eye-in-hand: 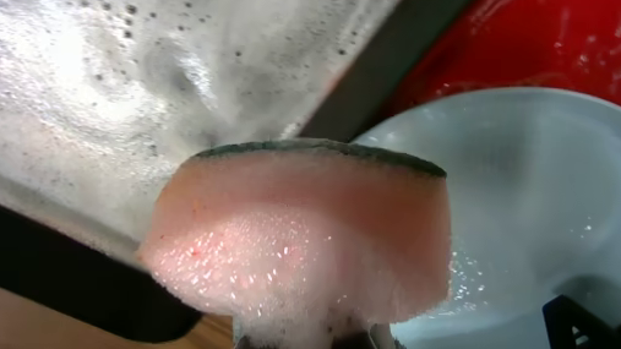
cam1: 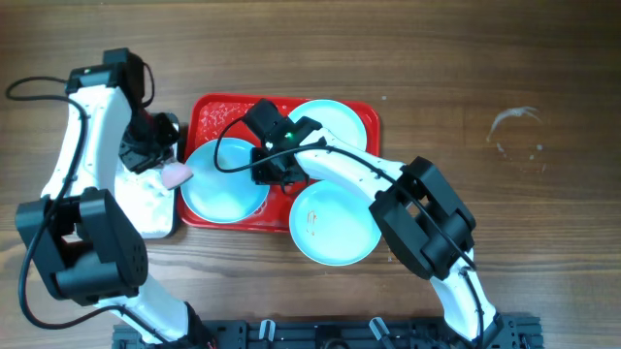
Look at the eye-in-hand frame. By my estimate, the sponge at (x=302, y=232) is 0.070 m from the camera.
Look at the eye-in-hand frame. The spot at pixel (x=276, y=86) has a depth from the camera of 0.163 m.
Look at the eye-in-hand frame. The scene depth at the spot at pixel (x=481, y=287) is 0.218 m.
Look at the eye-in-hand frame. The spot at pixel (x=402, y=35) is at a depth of 0.150 m.
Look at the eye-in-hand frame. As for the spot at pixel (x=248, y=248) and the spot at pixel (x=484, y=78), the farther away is the spot at pixel (x=484, y=78).
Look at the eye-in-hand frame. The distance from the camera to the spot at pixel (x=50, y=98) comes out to 0.169 m.
